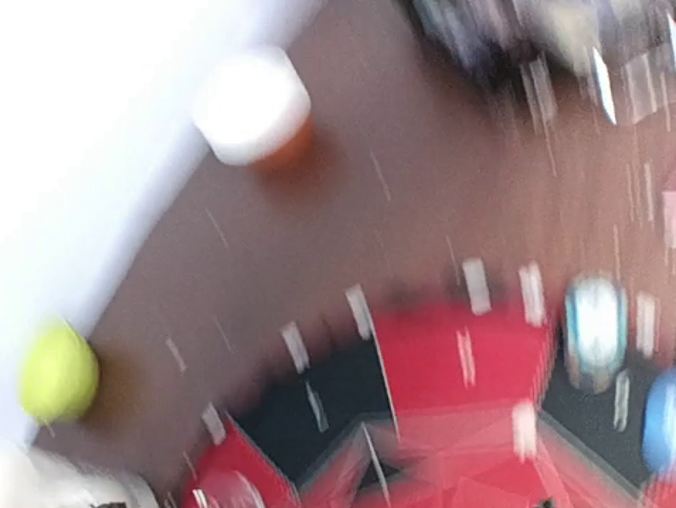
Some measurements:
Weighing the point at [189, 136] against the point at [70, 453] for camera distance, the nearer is the point at [70, 453].
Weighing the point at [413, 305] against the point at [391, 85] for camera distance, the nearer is the point at [413, 305].
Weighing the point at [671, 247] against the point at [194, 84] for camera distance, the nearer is the point at [671, 247].
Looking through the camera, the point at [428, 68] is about 518 millimetres away.
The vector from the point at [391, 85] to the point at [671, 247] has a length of 344 millimetres.
